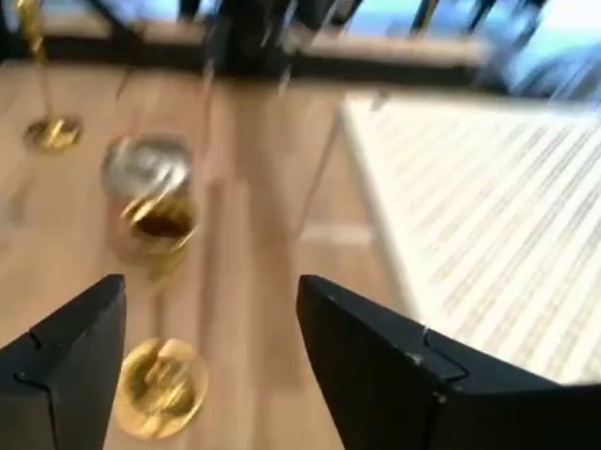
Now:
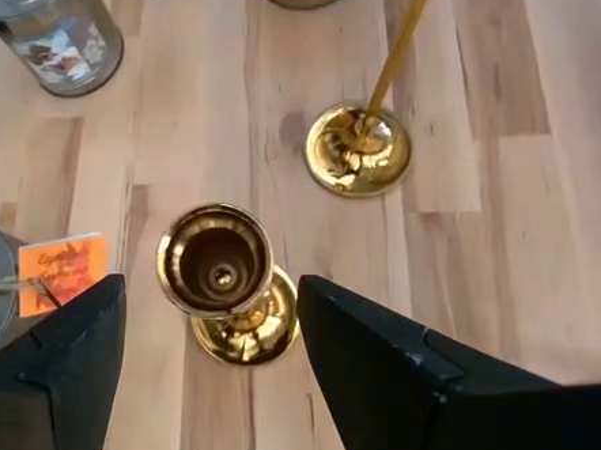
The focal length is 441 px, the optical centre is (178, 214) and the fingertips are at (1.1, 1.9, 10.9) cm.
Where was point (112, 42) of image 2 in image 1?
out of view
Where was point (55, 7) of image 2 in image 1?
out of view
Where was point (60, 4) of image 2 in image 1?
out of view
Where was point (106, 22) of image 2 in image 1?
out of view
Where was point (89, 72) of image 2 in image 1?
out of view
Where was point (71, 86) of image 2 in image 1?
out of view
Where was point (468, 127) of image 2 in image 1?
[248, 378]
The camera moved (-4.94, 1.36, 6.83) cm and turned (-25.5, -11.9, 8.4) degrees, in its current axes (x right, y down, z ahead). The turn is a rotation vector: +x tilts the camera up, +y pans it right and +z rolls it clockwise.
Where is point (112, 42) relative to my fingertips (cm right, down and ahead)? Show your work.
In image 1: out of view, so can't triangulate
Depth by eye ≈ 32.7 cm
Right of the camera = (x - centre x) × depth / focal length = (112 - 178) × 32.7 / 441 = -4.9 cm
Down from the camera = (y - centre y) × depth / focal length = (42 - 214) × 32.7 / 441 = -12.8 cm
Offset = (right, down, depth) - fingertips = (-4.9, -12.8, 32.7) - (1.1, 1.9, 10.9) = (-6.0, -14.7, 21.8) cm
Between the fingers? no
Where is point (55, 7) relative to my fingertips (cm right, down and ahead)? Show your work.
In image 1: out of view, so can't triangulate
Depth by eye ≈ 26.9 cm
Right of the camera = (x - centre x) × depth / focal length = (55 - 178) × 26.9 / 441 = -7.5 cm
Down from the camera = (y - centre y) × depth / focal length = (7 - 214) × 26.9 / 441 = -12.6 cm
Offset = (right, down, depth) - fingertips = (-7.5, -12.6, 26.9) - (1.1, 1.9, 10.9) = (-8.6, -14.5, 16.0) cm
Between the fingers? no
